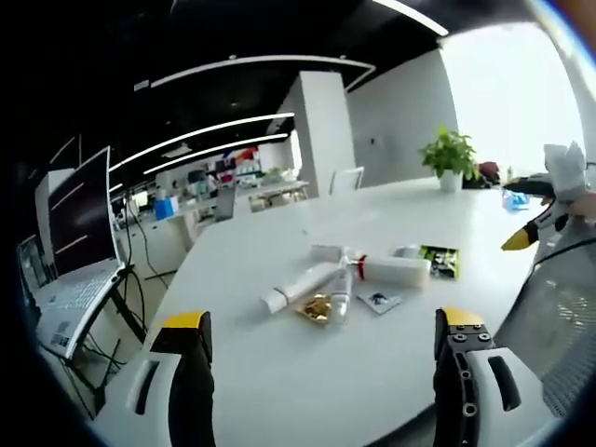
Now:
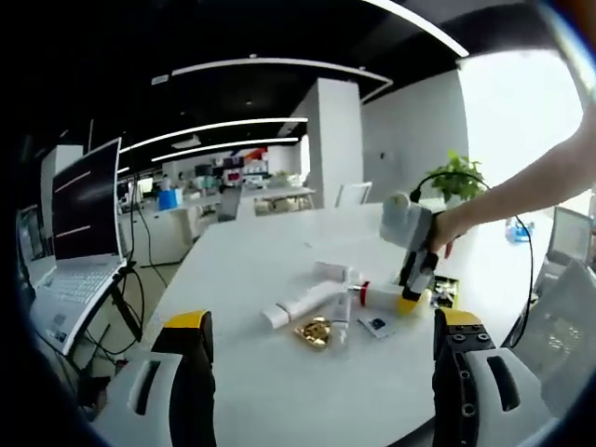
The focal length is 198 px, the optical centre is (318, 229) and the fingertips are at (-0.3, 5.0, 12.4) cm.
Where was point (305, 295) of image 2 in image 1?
[303, 277]
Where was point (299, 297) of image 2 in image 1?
[296, 280]
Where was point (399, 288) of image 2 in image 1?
[397, 260]
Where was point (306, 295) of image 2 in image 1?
[304, 277]
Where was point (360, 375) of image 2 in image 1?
[364, 350]
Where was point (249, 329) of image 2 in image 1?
[248, 315]
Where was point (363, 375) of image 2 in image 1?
[367, 350]
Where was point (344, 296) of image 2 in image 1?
[343, 271]
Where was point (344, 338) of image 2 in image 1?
[345, 312]
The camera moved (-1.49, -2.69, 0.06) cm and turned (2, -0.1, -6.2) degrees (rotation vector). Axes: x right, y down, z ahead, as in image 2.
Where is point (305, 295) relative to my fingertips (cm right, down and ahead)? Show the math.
In image 1: (303, 277)
Lens distortion: too large to triangulate
Estimated depth ≈ 34.8 cm
Right of the camera ≈ -2.3 cm
Down from the camera ≈ 12.1 cm
Offset = (right, down, depth) − fingertips = (-2.3, 12.1, 34.8) − (-0.3, 5.0, 12.4) = (-2.0, 7.1, 22.4) cm
Between the fingers? no
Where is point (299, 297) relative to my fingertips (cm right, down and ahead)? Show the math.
In image 1: (296, 280)
Lens distortion: too large to triangulate
Estimated depth ≈ 34.0 cm
Right of the camera ≈ -3.4 cm
Down from the camera ≈ 12.2 cm
Offset = (right, down, depth) − fingertips = (-3.4, 12.2, 34.0) − (-0.3, 5.0, 12.4) = (-3.1, 7.2, 21.6) cm
Between the fingers? no
